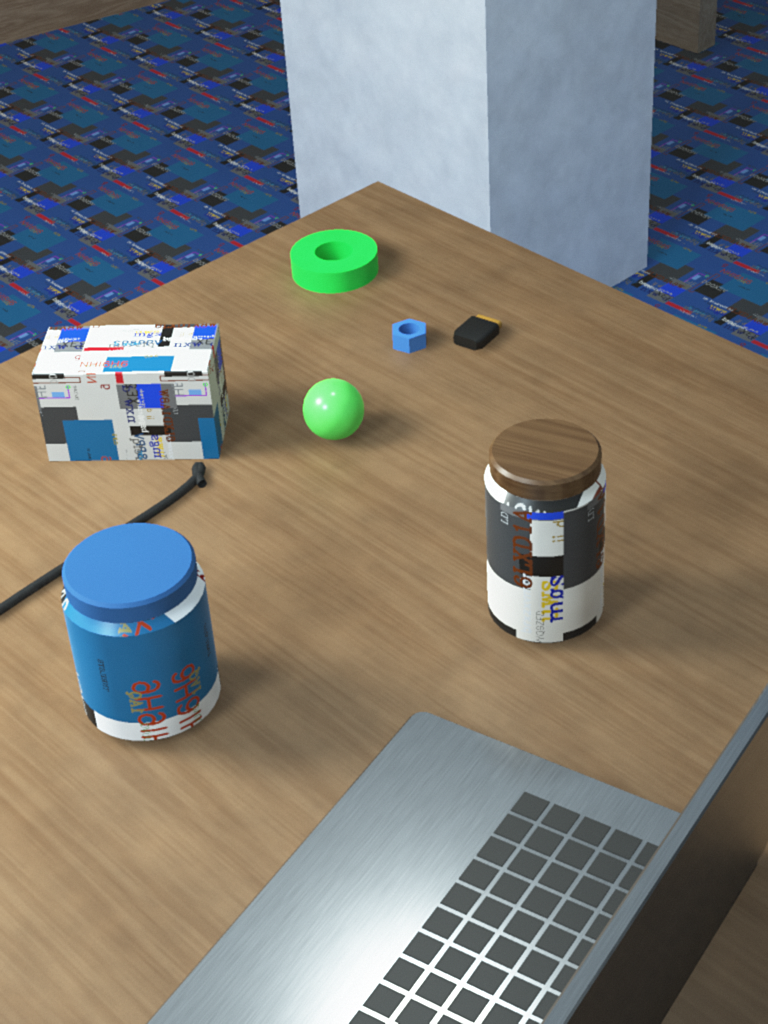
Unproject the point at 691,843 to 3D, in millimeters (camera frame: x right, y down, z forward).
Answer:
(127, 137, 756)

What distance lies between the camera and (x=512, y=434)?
1.106 metres

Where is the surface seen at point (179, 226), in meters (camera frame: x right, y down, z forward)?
(-0.343, -0.479, 3.078)

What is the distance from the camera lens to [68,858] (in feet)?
3.367

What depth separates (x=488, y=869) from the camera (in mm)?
986

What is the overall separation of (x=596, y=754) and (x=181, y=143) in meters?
2.449

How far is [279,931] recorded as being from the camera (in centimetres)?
96.2

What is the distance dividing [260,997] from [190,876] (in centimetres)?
10.3

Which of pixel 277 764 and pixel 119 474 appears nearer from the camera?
pixel 277 764

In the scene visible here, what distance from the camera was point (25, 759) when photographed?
109.0cm

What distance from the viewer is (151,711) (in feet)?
3.526

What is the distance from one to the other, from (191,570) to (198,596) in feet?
0.058

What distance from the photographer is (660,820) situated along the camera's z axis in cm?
100.8

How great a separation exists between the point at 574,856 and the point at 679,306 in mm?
1900

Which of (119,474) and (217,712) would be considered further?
(119,474)

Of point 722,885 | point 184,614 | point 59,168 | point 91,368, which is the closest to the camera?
point 722,885

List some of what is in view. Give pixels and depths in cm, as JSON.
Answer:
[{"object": "nut", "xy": [409, 336], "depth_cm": 141.3}, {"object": "jar", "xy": [140, 631], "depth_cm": 103.9}]

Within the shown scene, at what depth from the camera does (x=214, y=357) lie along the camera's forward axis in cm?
130.5
